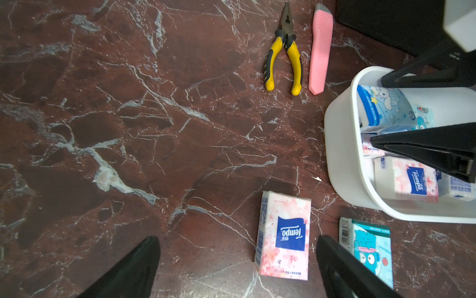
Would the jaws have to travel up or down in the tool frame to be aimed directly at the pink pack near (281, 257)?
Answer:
Down
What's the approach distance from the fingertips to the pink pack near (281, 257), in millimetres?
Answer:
Approx. 39 mm
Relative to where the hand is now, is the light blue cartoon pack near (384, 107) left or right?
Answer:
Right
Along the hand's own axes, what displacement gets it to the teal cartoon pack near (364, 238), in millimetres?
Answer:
Right 145 mm; down 84 mm; forward 64 mm
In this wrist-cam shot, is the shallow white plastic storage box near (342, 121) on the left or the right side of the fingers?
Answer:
Right
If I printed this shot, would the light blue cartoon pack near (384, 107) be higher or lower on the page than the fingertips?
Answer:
Higher
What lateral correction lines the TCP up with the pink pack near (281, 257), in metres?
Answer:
Right 0.043 m
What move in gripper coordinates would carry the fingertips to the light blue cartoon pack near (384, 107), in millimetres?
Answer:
Right 176 mm; up 39 mm; forward 136 mm
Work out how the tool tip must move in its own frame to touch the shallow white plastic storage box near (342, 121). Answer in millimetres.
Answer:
Right 125 mm; up 25 mm; forward 127 mm
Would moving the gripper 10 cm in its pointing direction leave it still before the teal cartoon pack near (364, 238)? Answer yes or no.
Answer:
No
